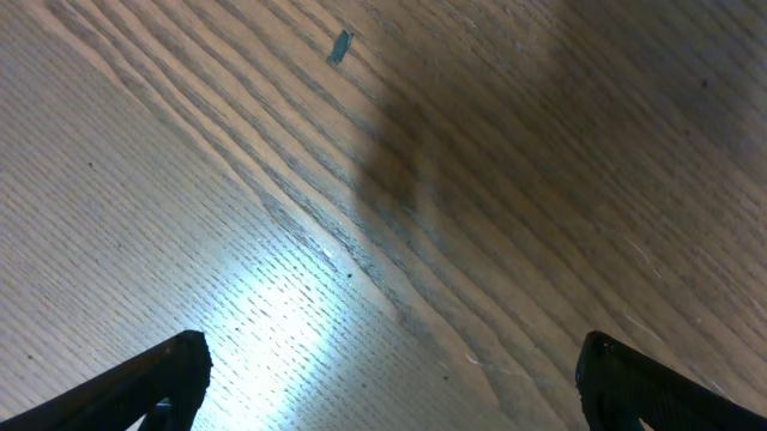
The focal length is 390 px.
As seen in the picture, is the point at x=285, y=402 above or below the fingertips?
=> below
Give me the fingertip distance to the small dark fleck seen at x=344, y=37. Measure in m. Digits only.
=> 0.129
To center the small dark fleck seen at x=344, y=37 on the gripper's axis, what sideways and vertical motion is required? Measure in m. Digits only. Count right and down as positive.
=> (-0.017, -0.068)
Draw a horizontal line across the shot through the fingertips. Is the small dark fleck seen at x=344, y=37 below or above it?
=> above
